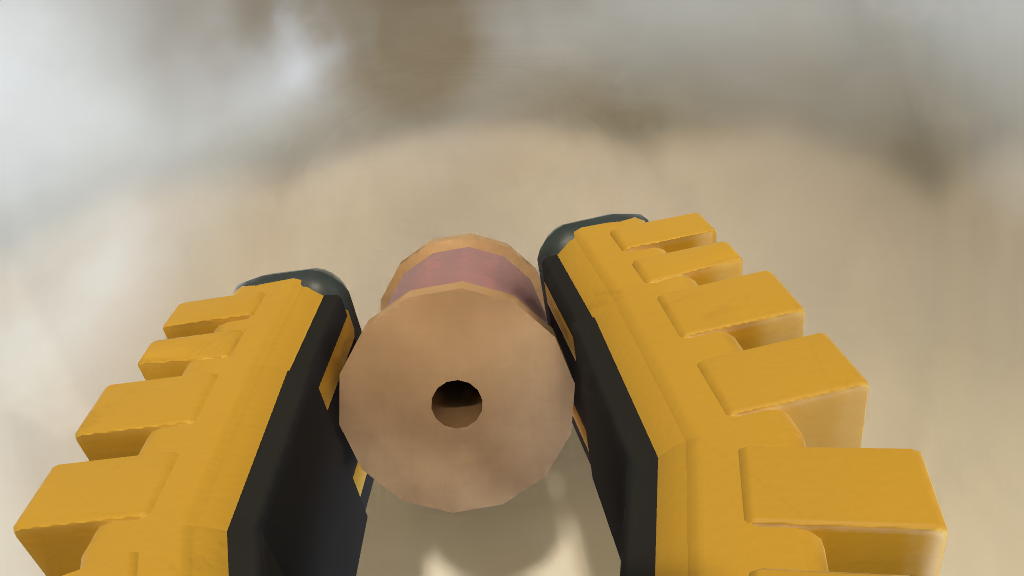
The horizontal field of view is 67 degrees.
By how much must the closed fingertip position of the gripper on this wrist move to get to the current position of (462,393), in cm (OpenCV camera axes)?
(0.0, 0.4, 0.0)

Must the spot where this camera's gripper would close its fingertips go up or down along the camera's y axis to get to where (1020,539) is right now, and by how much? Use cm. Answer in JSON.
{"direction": "down", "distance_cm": 2.8}

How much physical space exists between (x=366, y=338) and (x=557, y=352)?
2.5cm

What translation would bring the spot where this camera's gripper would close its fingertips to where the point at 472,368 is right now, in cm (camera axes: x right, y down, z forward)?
(0.3, -0.2, -1.4)

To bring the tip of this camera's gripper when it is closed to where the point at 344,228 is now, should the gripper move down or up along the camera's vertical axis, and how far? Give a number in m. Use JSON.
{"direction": "up", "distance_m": 0.026}

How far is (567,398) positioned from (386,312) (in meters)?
0.027

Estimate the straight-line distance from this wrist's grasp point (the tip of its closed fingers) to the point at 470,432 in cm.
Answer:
1.4

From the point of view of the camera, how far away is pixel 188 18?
0.143 meters

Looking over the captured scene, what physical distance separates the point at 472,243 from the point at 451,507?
0.162 feet

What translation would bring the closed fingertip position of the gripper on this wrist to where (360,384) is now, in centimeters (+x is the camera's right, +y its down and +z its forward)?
(-1.2, 0.0, -1.4)

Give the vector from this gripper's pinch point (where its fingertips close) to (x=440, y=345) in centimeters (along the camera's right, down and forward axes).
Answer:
(-0.2, -0.5, -1.5)

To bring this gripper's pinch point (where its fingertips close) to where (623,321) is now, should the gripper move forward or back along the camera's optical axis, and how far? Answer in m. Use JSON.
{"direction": "back", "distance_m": 0.023}

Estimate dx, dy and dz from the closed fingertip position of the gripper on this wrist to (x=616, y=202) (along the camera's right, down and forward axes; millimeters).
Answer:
(32, -32, 61)

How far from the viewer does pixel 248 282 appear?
11.6cm

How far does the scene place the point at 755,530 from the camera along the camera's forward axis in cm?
6.6

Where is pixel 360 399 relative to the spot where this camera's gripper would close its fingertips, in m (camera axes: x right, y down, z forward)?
(-0.012, 0.002, -0.014)

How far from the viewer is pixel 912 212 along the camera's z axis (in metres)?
0.143

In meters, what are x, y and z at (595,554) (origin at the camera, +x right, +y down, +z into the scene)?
(0.019, 0.061, 0.177)

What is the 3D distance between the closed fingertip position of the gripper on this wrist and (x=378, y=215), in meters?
0.070

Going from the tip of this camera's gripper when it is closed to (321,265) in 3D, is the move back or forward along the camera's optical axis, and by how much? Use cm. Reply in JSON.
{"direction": "forward", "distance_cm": 6.2}
